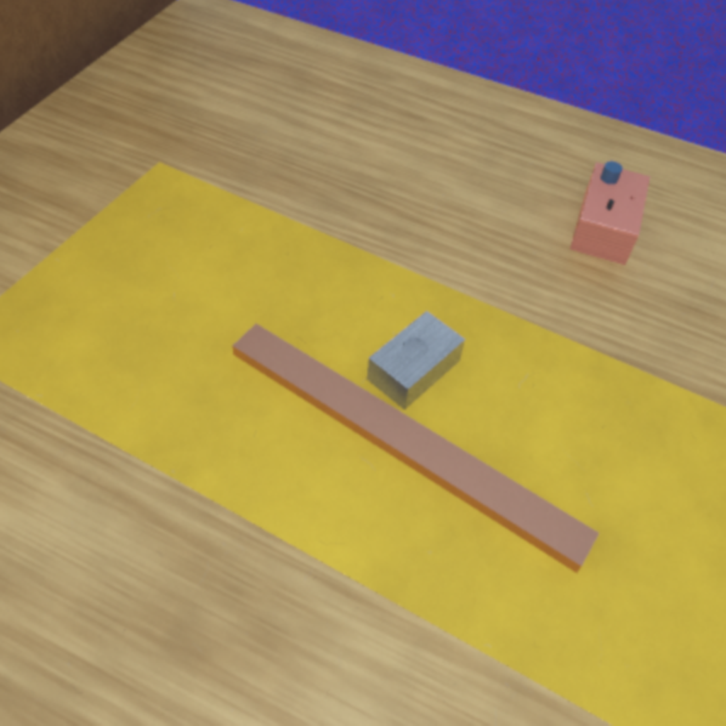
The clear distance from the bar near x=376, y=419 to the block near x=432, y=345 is 0.4 in.
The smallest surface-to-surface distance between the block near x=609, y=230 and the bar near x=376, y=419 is 9.7 in.
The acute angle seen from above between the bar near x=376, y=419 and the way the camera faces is 59°.
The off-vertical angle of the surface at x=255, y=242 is 90°.
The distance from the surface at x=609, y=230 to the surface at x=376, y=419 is 10.9 in.
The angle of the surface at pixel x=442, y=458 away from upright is 90°.
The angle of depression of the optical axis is 53°.
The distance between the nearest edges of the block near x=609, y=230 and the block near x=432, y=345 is 6.7 in.
